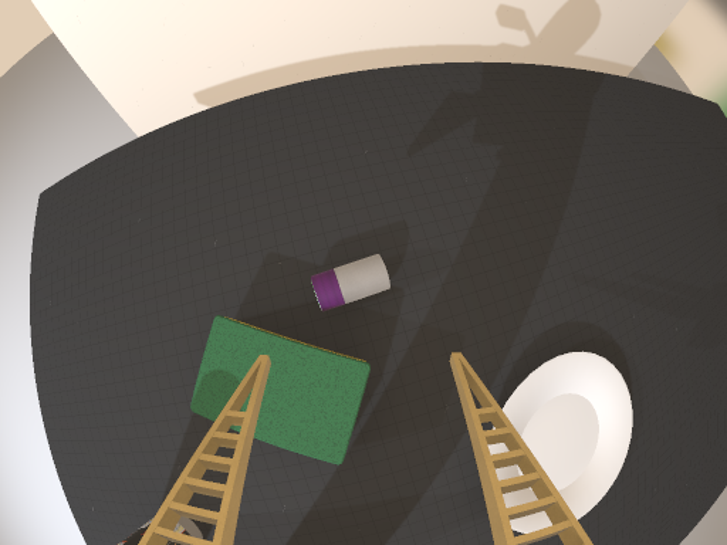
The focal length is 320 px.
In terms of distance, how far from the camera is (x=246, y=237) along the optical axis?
23.9 cm

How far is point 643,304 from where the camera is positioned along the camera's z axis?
23.8cm

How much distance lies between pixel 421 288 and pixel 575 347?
150 mm

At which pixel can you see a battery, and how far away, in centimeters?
(351, 281), 20.8 centimeters

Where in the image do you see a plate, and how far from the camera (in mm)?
[570, 432], 205 mm

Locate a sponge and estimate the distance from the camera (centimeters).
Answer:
(294, 391), 18.1 centimeters

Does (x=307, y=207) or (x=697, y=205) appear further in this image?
(x=697, y=205)

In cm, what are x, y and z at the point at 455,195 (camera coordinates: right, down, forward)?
(7.7, -6.5, 25.5)

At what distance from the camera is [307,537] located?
184 millimetres

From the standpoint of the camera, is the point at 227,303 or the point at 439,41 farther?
the point at 439,41

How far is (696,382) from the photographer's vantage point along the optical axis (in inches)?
8.55

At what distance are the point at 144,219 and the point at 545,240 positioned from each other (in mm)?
364

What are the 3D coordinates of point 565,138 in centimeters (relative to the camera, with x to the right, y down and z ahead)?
(22.4, -14.9, 28.0)

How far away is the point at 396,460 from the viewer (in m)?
0.203

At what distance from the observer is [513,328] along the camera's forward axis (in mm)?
229

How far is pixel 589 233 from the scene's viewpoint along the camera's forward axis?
25.3 centimetres

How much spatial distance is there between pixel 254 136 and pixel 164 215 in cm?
11.0

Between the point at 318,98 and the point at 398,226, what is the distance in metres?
0.154

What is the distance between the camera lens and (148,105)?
1.604ft

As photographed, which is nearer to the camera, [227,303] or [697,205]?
[227,303]
